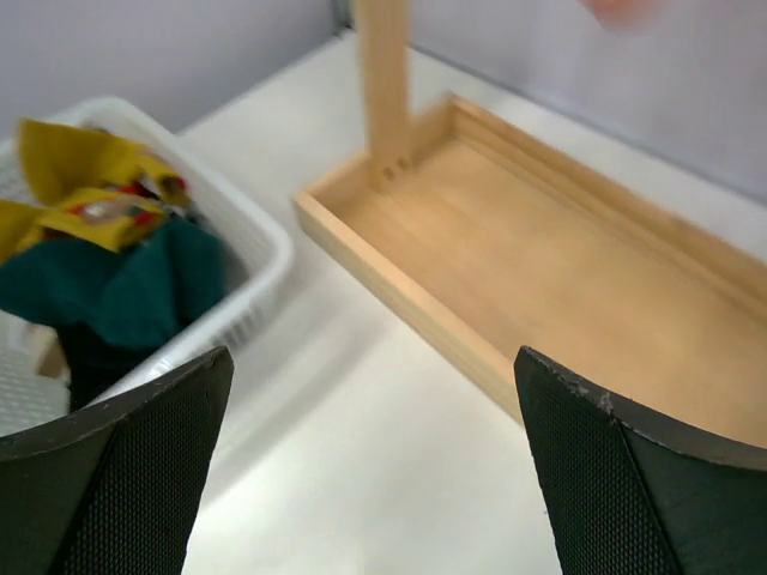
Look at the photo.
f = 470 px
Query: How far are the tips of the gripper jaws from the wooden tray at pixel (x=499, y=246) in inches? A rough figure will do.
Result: That's about 14in.
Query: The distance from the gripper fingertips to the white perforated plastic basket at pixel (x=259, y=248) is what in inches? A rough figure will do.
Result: 11in.
